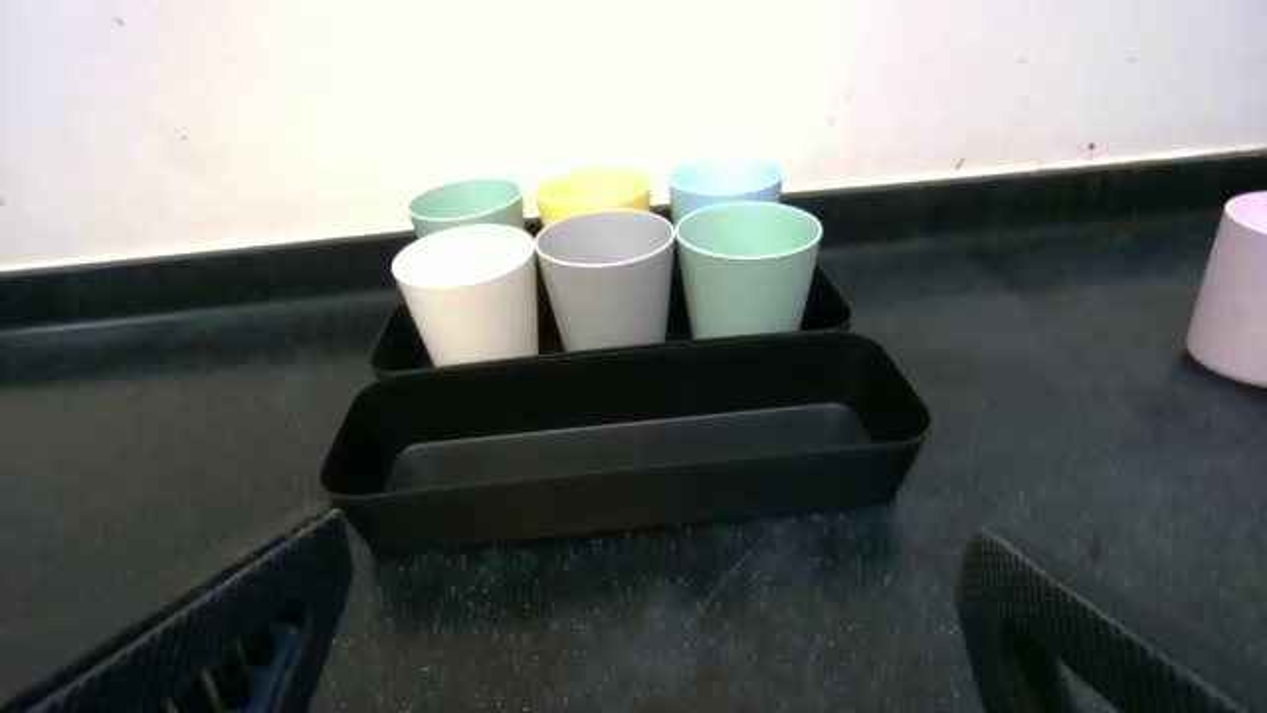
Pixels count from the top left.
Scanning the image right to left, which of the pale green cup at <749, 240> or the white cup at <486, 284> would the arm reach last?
the white cup

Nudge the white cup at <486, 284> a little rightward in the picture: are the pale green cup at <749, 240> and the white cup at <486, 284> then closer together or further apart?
closer together

